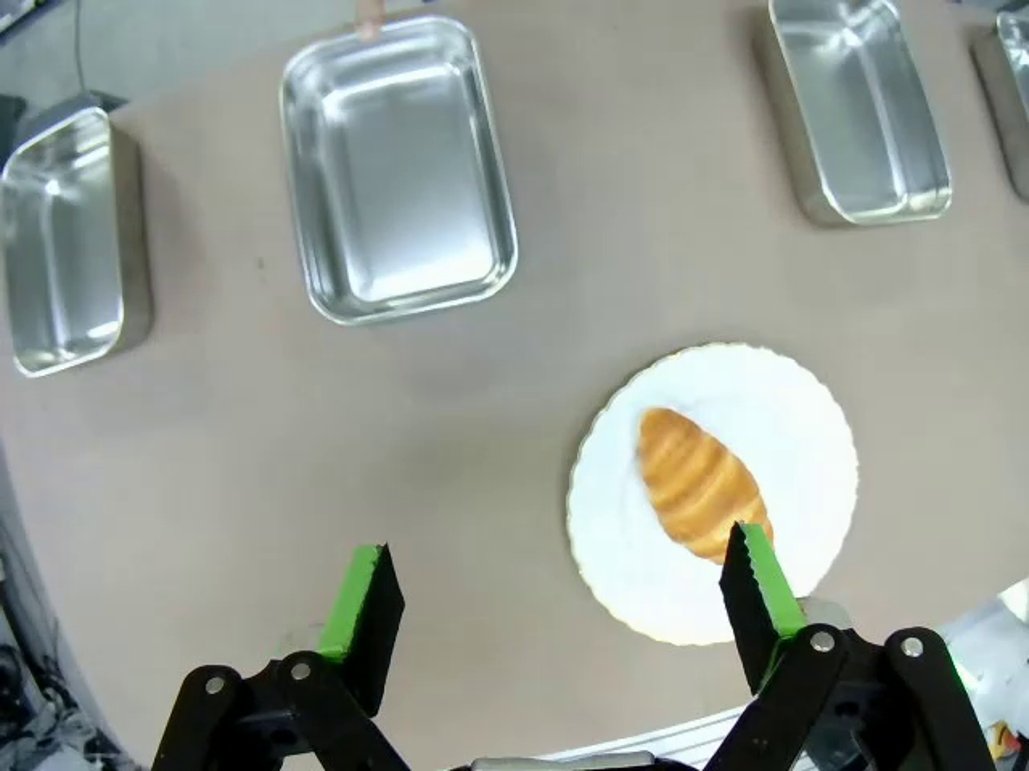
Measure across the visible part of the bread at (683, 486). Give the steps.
True size ≈ 6.4 cm
Edge pixels: (653, 506), (734, 454)
Size in pixels = √((734 − 653)² + (506 − 454)²) = 96 px
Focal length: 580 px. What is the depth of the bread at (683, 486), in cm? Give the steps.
Distance = focal length × true size ÷ size in pixels = 580 × 6.4 ÷ 96 = 38.7 cm
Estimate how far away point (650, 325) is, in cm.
39.0
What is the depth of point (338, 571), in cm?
40.6
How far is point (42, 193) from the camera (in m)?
0.354
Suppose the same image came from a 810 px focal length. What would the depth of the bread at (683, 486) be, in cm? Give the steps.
Distance = focal length × true size ÷ size in pixels = 810 × 6.4 ÷ 96 = 54.0 cm
